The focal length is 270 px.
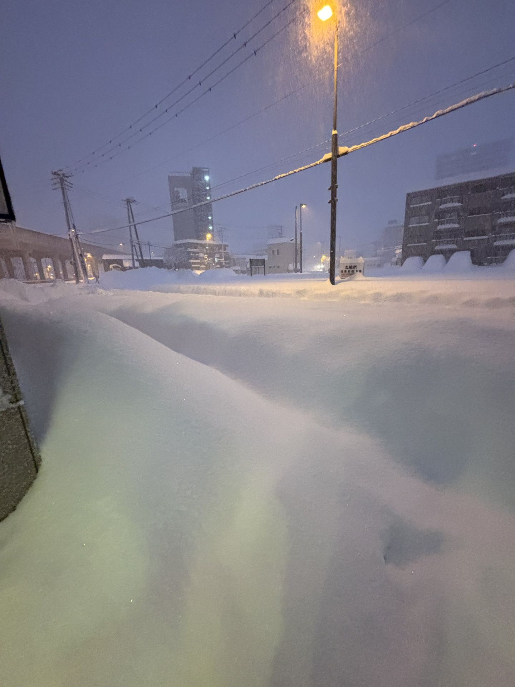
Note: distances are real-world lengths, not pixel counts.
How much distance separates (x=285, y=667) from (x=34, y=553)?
1606 millimetres

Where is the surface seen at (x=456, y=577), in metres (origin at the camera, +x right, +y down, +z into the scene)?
(1.21, 1.42, 1.65)

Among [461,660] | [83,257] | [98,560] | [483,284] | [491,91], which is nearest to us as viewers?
[461,660]

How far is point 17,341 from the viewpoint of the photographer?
342 cm

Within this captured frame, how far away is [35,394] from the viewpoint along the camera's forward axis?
2.71 metres

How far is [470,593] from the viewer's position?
5.18 feet

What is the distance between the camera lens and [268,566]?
5.59 ft

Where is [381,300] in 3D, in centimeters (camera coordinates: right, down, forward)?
(285, -100, 626)

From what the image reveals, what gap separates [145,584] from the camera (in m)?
1.62

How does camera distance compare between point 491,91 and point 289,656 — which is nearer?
point 289,656

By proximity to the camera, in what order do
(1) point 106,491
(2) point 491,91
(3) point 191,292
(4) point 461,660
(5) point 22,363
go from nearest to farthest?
(4) point 461,660 → (1) point 106,491 → (5) point 22,363 → (2) point 491,91 → (3) point 191,292

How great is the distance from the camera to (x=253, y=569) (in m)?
1.69

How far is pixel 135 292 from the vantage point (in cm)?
979

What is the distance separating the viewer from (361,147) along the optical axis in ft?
22.5

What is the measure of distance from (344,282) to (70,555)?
8682 millimetres

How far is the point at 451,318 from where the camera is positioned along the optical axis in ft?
11.6

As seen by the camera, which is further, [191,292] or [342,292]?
[191,292]

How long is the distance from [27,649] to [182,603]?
0.76 metres

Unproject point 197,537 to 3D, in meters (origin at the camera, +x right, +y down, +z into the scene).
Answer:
(-0.40, 1.29, 1.80)

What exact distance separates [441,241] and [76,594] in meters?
29.2

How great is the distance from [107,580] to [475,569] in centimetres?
223

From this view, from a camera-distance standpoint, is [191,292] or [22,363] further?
[191,292]

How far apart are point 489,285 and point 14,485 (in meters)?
8.87
